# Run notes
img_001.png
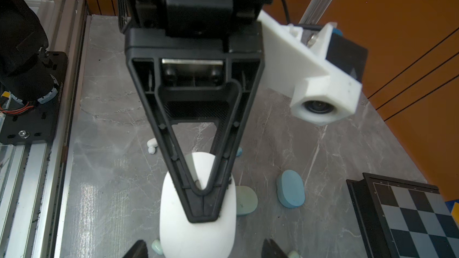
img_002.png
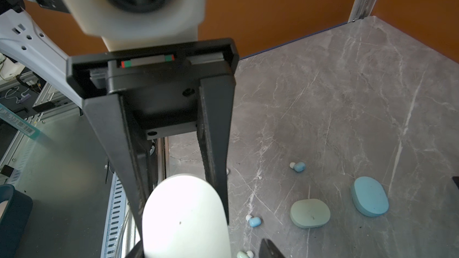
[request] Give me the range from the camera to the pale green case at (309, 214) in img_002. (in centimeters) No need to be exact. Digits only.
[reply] 30
